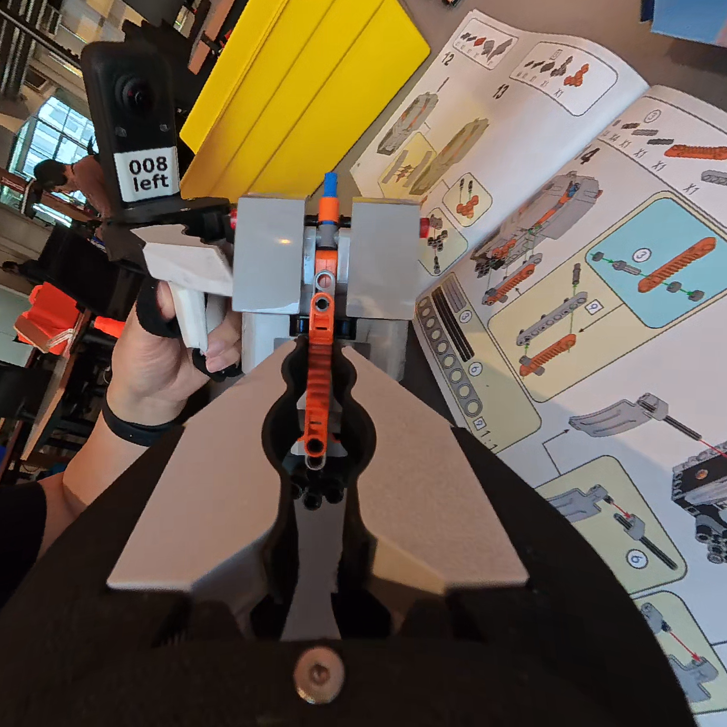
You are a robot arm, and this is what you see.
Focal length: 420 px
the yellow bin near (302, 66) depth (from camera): 31.0 cm
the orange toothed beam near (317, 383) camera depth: 13.8 cm
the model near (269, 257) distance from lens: 14.5 cm
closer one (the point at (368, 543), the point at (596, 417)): the point at (368, 543)
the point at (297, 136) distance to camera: 35.0 cm
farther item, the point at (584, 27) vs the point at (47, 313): the point at (47, 313)
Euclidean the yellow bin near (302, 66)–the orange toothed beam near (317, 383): 28.0 cm
